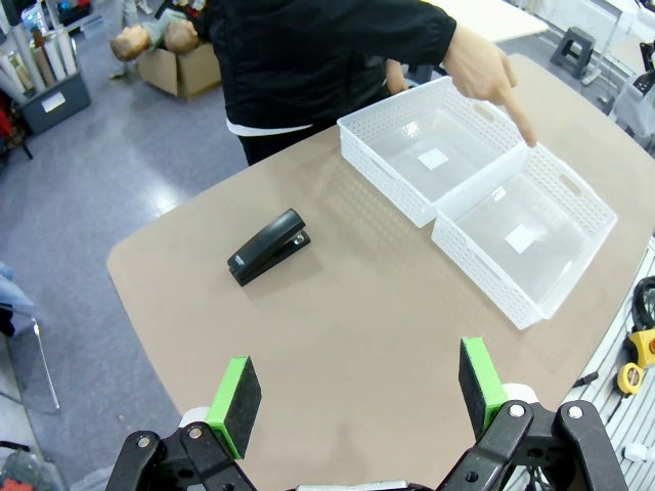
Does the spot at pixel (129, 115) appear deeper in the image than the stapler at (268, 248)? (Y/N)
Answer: Y
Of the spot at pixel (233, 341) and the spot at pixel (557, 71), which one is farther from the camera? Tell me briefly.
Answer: Probably the spot at pixel (557, 71).
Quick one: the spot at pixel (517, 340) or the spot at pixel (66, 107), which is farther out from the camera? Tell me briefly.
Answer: The spot at pixel (66, 107), I'd say.
